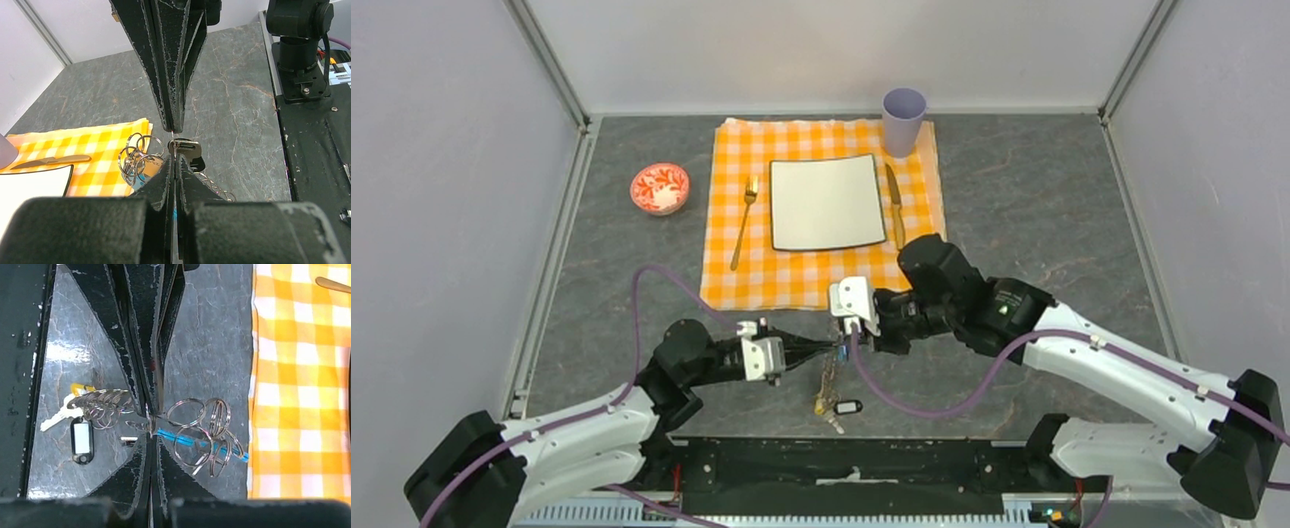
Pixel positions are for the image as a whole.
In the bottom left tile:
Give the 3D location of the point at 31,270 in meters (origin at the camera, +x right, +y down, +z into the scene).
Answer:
(-0.151, -0.131, 0.322)

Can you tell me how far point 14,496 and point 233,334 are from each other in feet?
0.93

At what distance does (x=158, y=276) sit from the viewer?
11.7 cm

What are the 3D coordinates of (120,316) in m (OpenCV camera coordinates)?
(-0.023, -0.033, 0.130)

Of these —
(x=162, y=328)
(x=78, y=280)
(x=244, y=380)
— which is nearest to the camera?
(x=78, y=280)

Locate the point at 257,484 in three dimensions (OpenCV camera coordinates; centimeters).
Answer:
(8.7, 9.4, 34.1)

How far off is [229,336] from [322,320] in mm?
118

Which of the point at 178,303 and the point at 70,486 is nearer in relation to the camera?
the point at 178,303

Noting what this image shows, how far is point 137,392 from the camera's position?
15.2cm

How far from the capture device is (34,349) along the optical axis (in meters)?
0.31

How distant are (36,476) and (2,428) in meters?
0.06

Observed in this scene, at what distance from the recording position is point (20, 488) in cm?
29.4

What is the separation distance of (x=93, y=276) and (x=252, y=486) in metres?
0.29

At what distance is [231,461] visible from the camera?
0.34 meters

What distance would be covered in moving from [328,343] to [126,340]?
32.0 centimetres

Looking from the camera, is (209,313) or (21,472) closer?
(21,472)

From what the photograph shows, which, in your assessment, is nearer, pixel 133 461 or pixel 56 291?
pixel 133 461

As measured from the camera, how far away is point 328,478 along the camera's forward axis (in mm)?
361

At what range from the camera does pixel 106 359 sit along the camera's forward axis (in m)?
0.33

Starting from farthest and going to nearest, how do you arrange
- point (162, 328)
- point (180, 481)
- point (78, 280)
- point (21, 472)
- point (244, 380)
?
point (244, 380), point (21, 472), point (162, 328), point (78, 280), point (180, 481)

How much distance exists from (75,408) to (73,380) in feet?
0.10

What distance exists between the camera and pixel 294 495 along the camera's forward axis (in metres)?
0.35

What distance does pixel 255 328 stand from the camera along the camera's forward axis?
36.6cm
